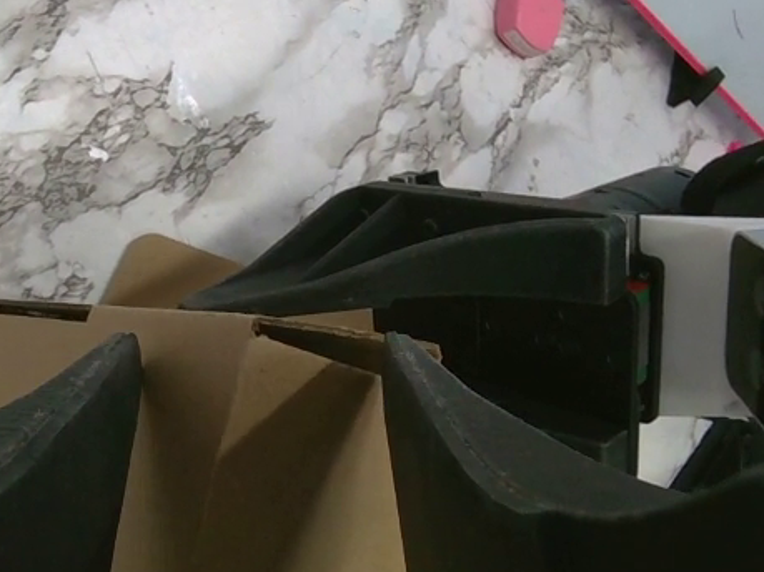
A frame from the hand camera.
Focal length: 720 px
Does the left side of the frame lie nearer to the pink eraser than the right side does?
no
If grasping right here misses the pink eraser, was the gripper too far to the right or left in the camera view?
left
